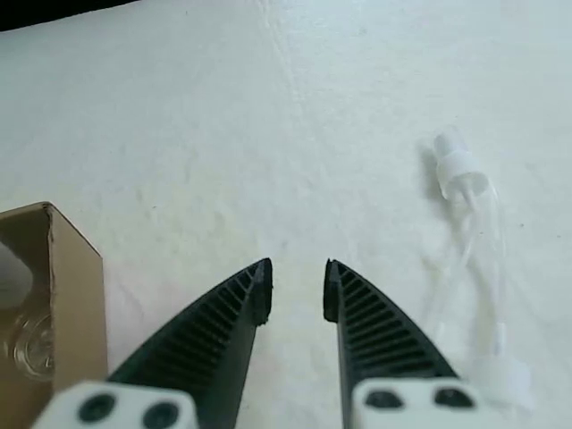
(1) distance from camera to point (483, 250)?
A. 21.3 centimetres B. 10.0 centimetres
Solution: A
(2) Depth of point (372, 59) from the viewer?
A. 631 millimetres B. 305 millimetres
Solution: B
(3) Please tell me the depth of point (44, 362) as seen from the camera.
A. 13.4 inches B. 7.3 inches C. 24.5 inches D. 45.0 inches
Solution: B
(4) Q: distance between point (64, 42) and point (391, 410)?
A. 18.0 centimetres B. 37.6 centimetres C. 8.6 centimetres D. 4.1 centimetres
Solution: B
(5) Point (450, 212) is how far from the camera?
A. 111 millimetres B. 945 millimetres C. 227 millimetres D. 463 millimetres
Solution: C
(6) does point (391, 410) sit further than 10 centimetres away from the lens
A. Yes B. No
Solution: B
